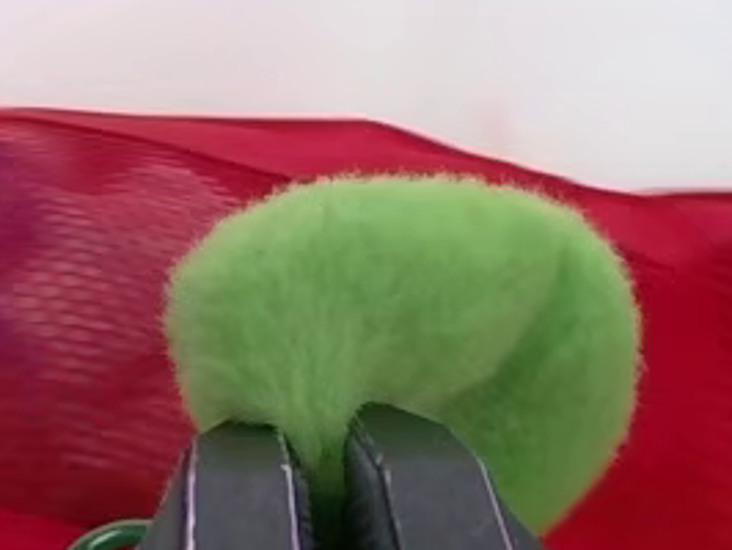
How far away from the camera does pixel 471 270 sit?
0.326 feet

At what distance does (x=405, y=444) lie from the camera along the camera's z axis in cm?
8.3

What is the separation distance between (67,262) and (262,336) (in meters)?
0.084

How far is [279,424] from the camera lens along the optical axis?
0.088 meters

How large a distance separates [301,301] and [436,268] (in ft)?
0.043

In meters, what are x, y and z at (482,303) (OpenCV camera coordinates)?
(0.010, 0.003, 0.100)

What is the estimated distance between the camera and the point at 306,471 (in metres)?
0.087

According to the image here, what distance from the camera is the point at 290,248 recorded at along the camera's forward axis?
94 millimetres

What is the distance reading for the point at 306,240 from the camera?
0.312ft

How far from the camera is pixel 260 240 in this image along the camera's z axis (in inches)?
3.74

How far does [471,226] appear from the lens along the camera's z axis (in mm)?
101

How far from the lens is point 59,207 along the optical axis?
0.175 metres

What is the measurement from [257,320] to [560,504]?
4.0cm

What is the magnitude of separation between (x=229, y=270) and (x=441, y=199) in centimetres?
2.1

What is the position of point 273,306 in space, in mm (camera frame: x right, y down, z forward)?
(-8, 3, 92)

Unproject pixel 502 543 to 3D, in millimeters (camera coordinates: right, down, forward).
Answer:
(9, 17, 70)
